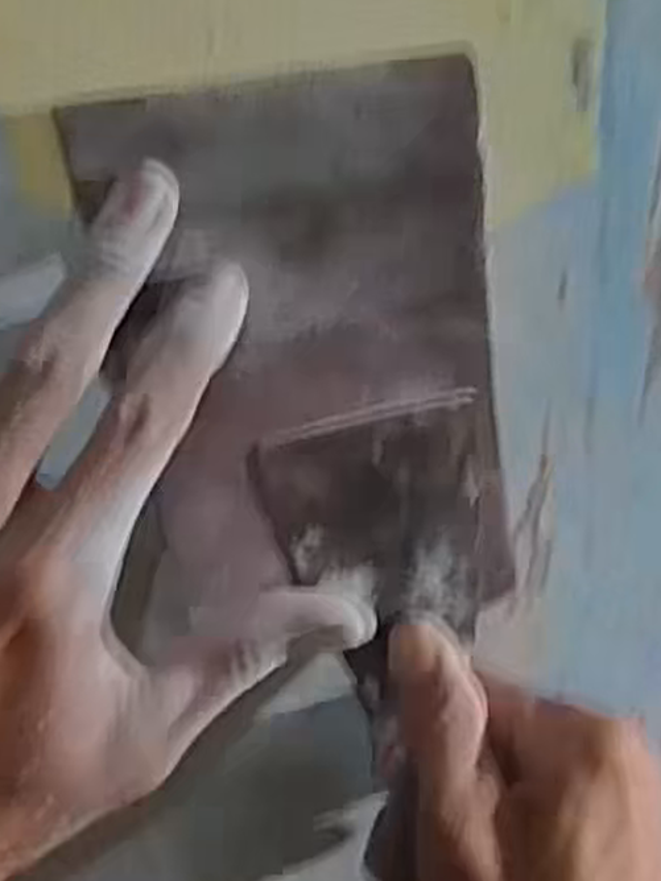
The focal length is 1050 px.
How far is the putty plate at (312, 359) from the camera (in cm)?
27.9
